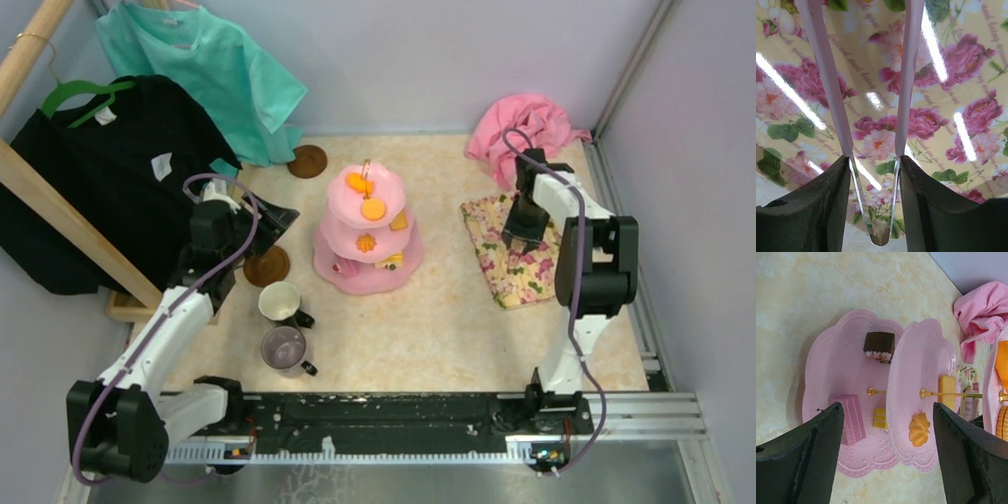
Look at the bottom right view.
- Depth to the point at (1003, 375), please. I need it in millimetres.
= 229
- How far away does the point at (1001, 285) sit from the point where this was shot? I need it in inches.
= 25.3
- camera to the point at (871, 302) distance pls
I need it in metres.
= 0.396
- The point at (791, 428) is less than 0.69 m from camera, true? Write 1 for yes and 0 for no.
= 1
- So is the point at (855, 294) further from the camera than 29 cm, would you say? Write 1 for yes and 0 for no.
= 1
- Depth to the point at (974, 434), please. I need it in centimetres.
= 8.9
